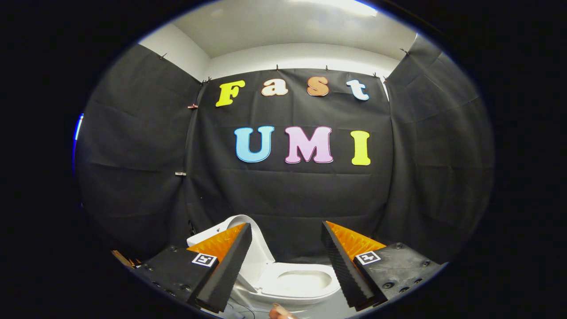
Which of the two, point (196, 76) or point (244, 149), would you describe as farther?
point (196, 76)

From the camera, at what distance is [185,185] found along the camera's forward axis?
1054 mm

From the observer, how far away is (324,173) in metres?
1.001

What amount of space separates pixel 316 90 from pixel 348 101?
0.305 m

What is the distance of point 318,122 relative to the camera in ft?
3.498

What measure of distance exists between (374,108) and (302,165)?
0.922m

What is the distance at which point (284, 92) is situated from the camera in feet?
3.702

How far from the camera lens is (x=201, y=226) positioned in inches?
39.95

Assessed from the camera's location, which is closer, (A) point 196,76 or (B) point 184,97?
(B) point 184,97

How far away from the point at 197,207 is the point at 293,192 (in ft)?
2.783

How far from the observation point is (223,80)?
1.212 meters

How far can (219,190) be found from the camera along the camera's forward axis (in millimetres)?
1045

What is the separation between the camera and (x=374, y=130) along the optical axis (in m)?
1.032

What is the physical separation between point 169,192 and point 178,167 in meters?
0.264

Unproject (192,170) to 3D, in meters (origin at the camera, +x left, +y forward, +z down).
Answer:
(0.836, 1.080, 0.054)

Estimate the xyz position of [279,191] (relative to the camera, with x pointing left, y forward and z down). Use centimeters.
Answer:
(5.7, 100.2, 21.0)

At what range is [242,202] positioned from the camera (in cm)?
100.6

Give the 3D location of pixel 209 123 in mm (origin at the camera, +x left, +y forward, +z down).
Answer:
(698, 1118, -427)

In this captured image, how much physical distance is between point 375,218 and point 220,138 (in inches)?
57.83

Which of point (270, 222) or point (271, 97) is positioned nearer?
point (270, 222)

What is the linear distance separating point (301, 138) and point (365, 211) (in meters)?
0.816
